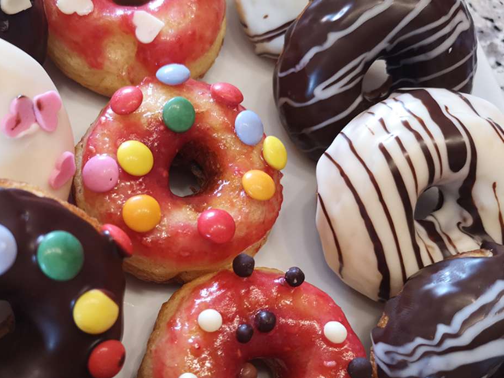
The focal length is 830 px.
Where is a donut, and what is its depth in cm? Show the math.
Position in the image: (180, 144)
Edge pixels: (109, 103), (256, 251)
Span in the image = √((256 − 109)² + (251 − 103)²) = 209 px
Physical span ≈ 6.4 cm
Depth = focal length × physical span ÷ span in the image = 830 × 6.4 ÷ 209 = 25.4 cm
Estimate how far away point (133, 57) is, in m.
0.275
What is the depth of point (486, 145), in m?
0.257
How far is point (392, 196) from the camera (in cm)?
25.3
